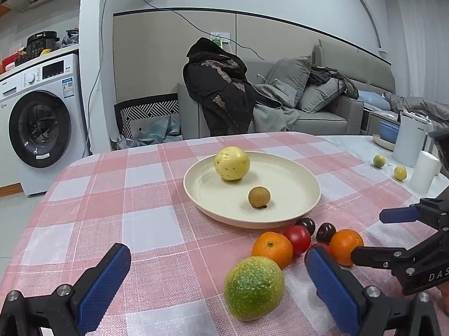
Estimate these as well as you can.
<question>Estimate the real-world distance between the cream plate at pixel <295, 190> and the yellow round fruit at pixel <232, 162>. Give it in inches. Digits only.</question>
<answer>4.2</answer>
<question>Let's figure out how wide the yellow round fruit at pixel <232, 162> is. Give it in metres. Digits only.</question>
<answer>0.053</answer>
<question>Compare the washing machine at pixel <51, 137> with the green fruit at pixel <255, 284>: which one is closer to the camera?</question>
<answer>green fruit</answer>
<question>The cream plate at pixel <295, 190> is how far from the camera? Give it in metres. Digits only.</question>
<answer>0.314</answer>
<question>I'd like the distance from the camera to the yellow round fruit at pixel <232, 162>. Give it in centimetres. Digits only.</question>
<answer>31.7</answer>
